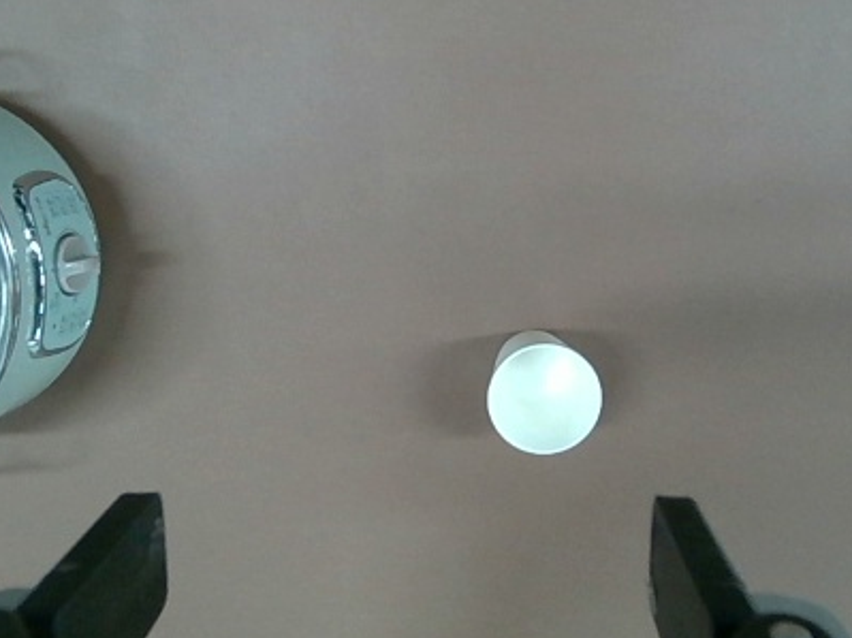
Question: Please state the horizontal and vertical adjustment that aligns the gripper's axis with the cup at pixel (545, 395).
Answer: 6.6 cm right, 8.1 cm down

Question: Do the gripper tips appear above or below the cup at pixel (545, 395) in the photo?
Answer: below

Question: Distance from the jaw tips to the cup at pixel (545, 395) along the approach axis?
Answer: 37.8 cm

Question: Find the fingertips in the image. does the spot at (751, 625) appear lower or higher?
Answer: lower

